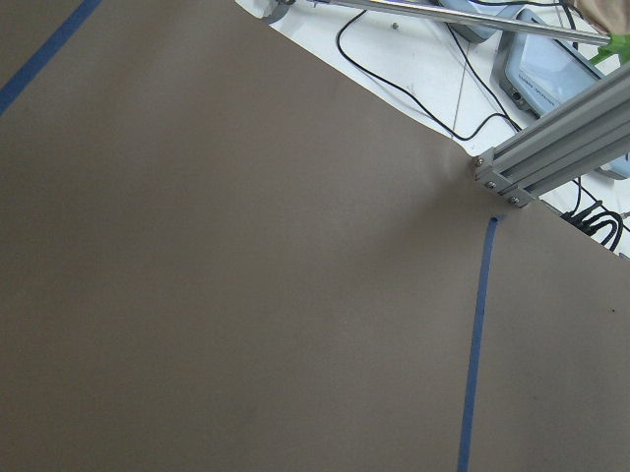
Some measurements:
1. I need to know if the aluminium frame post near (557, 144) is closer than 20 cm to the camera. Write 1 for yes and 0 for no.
0
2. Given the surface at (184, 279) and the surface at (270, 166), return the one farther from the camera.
the surface at (270, 166)
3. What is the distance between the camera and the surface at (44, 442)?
24.0 cm
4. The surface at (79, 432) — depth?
24.9 cm
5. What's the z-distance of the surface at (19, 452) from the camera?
23.4 cm
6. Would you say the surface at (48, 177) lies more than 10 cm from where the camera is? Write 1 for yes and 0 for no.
1
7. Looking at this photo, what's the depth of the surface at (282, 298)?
33.1 cm
